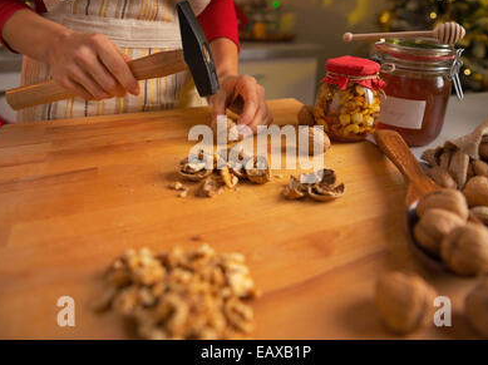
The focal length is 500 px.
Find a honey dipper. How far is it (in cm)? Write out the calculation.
Location: (437, 33)
Edge pixels: (343, 38), (464, 31)
Size in the image = √((464 − 343)² + (38 − 31)²) = 121 px
Real size ≈ 14.5 cm
Distance = focal length × real size ÷ size in the image = 500 × 14.5 ÷ 121 = 59.9 cm
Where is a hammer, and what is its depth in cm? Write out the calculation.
Location: (144, 65)
Edge pixels: (9, 103), (210, 50)
Size in the image = √((210 − 9)² + (103 − 50)²) = 208 px
Real size ≈ 25.7 cm
Distance = focal length × real size ÷ size in the image = 500 × 25.7 ÷ 208 = 61.8 cm
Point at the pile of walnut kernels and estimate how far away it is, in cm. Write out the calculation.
Location: (182, 294)
Edge pixels: (108, 286), (255, 296)
Size in the image = √((255 − 108)² + (296 − 286)²) = 147 px
Real size ≈ 11.5 cm
Distance = focal length × real size ÷ size in the image = 500 × 11.5 ÷ 147 = 39.1 cm
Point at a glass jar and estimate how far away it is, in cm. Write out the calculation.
Location: (417, 87)
Edge pixels: (414, 146), (419, 40)
Size in the image = √((419 − 414)² + (146 − 40)²) = 106 px
Real size ≈ 13.9 cm
Distance = focal length × real size ÷ size in the image = 500 × 13.9 ÷ 106 = 65.6 cm
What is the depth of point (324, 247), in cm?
46.3
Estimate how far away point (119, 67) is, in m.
0.617
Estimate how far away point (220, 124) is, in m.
0.684
